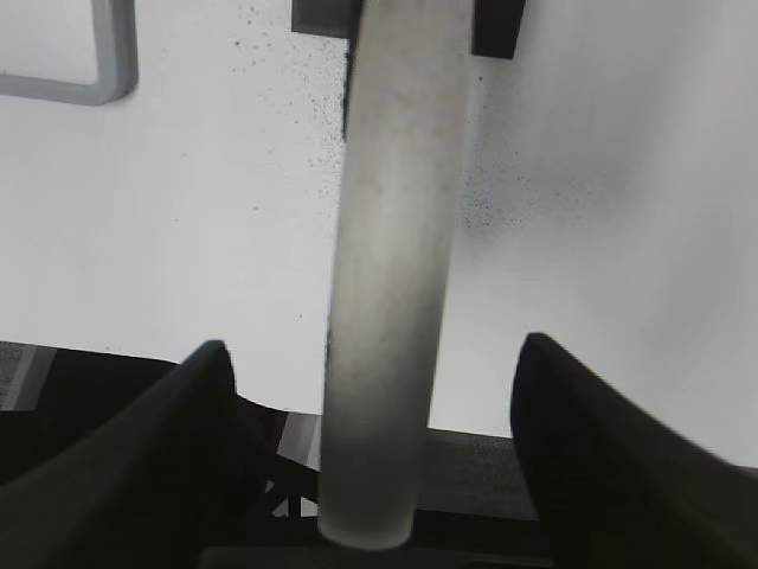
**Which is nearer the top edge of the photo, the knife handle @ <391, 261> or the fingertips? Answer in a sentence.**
The knife handle @ <391, 261> is nearer the top of the photo than the fingertips.

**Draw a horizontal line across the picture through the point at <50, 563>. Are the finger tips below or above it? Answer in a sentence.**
In the picture, the finger tips are above the point at <50, 563>.

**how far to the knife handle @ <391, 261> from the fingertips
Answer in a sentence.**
The Euclidean distance from the gripper fingertips to the knife handle @ <391, 261> is 4.3 centimeters.

